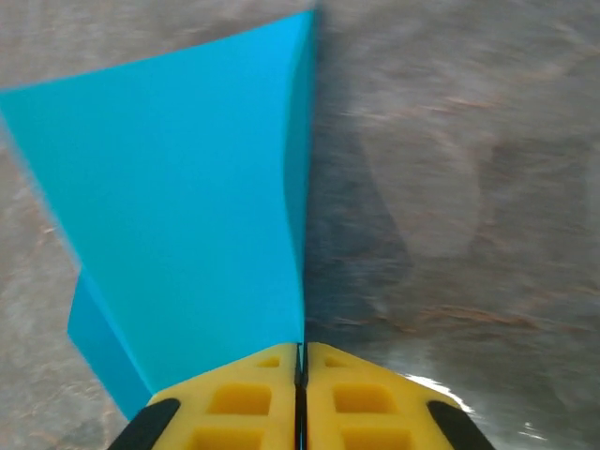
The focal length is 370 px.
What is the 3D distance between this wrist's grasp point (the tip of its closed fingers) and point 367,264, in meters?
0.033

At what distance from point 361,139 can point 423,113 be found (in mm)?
18

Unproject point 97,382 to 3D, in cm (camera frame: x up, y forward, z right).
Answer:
(-8.4, 19.1, -10.8)

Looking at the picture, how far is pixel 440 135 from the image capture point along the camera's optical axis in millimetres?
95

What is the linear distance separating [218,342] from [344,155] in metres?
0.075

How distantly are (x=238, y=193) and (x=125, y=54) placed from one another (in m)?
0.092

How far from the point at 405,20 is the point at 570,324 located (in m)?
0.086

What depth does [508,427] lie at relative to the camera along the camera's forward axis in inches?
3.64

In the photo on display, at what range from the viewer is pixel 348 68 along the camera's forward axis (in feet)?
0.347

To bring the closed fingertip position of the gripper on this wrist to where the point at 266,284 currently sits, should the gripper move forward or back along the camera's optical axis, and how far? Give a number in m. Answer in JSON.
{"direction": "forward", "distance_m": 0.026}

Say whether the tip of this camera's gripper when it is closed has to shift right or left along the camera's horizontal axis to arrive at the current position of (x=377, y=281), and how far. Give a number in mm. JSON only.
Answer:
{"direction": "right", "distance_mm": 21}

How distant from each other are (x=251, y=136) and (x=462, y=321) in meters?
0.081

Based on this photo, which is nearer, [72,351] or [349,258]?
[349,258]

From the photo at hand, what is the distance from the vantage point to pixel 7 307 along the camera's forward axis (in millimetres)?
239

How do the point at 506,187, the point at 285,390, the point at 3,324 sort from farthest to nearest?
the point at 3,324 > the point at 506,187 > the point at 285,390

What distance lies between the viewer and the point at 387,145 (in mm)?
102

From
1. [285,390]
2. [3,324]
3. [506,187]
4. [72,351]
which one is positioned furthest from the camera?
[3,324]

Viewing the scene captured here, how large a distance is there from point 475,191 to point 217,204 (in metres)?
0.076

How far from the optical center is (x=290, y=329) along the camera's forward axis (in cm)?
12.0

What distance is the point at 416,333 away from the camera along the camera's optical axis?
4.04 inches

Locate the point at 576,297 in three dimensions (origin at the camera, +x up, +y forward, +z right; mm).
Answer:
(-17, 83, 62)

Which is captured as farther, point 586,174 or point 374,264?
point 374,264

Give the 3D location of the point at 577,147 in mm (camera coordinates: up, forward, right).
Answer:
(16, 80, 61)

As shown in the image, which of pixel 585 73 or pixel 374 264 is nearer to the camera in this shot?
pixel 585 73

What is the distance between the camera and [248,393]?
71 millimetres

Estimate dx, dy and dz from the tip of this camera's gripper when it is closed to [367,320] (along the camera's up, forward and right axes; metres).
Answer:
(0.006, 0.016, 0.019)

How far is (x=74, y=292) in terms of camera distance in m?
0.194
